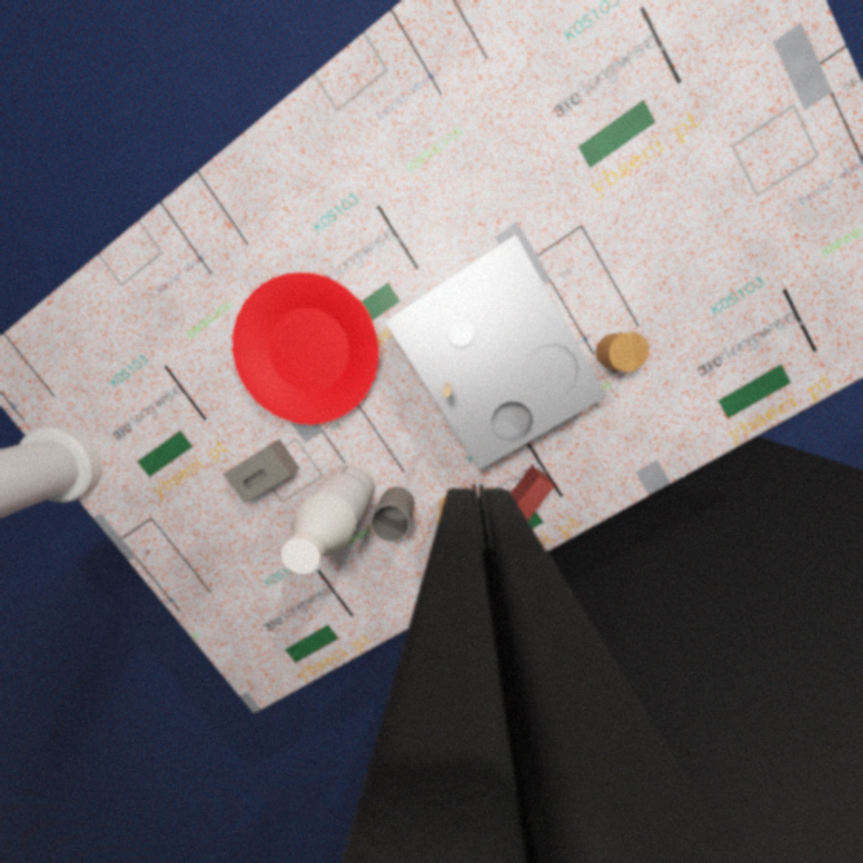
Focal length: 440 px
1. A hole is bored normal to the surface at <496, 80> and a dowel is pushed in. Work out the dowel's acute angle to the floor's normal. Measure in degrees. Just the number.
0
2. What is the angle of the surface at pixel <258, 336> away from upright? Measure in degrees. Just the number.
67
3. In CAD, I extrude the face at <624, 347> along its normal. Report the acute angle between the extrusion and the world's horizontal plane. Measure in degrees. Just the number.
90
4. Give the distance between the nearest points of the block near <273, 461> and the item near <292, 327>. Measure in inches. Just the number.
1
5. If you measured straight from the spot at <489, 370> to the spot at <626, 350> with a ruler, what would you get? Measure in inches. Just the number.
5
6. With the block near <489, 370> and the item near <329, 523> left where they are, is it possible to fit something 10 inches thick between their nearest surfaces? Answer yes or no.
No
